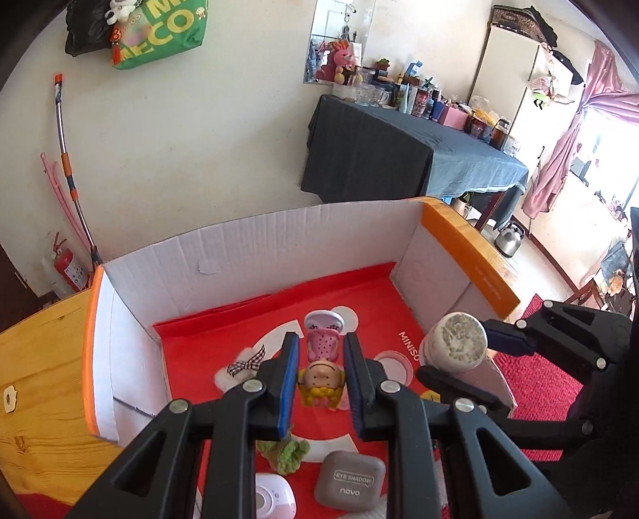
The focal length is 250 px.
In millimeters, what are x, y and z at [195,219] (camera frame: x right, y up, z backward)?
(-642, 216, -1160)

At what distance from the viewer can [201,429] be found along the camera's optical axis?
59mm

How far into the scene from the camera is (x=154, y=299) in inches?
6.20

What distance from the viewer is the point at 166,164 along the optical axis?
87.6cm

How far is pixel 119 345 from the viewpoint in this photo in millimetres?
120

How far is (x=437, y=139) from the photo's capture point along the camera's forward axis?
0.733 metres

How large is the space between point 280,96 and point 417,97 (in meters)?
0.654

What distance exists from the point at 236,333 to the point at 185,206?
109.0 cm

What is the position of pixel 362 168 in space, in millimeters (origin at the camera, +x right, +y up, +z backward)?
(165, 356, -907)

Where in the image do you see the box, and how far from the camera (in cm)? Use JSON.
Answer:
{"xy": [304, 236], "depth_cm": 19.4}

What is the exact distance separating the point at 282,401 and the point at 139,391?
0.133 metres

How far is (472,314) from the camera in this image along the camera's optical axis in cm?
18.6

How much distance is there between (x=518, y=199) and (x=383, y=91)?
1140mm

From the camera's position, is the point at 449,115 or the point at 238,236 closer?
the point at 238,236

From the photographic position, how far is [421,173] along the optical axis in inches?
26.51

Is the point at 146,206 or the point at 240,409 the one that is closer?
the point at 240,409

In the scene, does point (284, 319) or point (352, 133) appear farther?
point (352, 133)

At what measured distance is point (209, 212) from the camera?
46.36 inches
